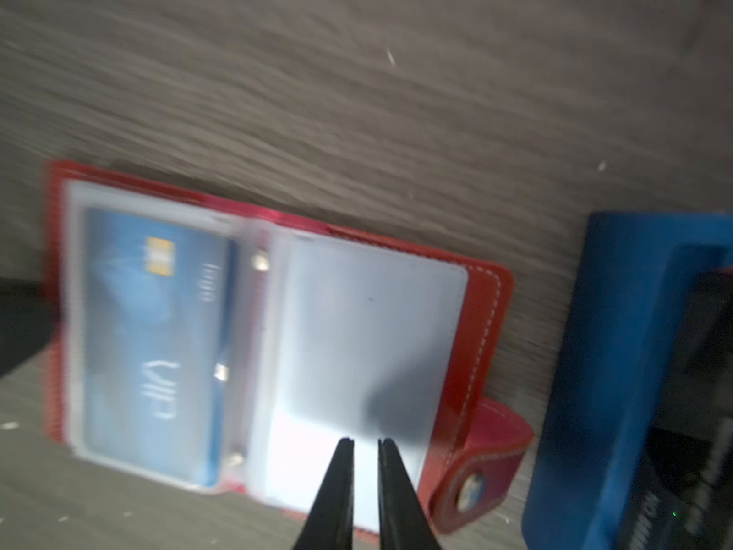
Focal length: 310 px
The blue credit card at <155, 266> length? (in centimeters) about 8.3 centimeters
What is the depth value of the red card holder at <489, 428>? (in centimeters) about 9.7 centimeters
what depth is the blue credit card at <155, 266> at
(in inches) about 3.8 inches
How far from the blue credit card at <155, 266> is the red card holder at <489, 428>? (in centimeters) about 11.4 centimeters
